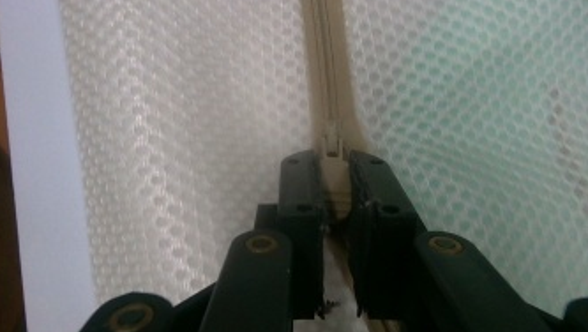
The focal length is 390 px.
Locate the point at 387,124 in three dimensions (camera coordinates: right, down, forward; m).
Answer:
(0.027, -0.012, 0.113)

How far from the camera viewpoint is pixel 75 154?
0.118 metres

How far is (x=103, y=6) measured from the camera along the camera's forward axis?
4.70 inches

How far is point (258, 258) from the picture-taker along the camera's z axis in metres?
0.066

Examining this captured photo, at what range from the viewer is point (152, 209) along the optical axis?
0.387 ft

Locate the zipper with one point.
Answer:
[320,43]

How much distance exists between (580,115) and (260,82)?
105 mm

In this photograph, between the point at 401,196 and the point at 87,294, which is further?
the point at 87,294

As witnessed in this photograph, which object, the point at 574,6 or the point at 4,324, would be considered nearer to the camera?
the point at 574,6

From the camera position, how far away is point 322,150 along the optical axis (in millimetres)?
99

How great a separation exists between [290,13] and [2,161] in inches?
6.30

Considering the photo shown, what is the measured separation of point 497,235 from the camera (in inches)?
4.76

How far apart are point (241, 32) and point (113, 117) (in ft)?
0.161

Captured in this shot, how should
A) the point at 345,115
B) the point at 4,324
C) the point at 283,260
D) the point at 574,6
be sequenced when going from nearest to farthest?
the point at 283,260 < the point at 345,115 < the point at 574,6 < the point at 4,324

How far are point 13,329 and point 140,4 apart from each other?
0.158 m

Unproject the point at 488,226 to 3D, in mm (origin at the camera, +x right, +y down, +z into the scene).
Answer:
(61, 19, 121)

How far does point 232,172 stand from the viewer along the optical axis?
0.119 m

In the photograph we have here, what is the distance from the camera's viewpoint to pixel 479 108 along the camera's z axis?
0.125 meters
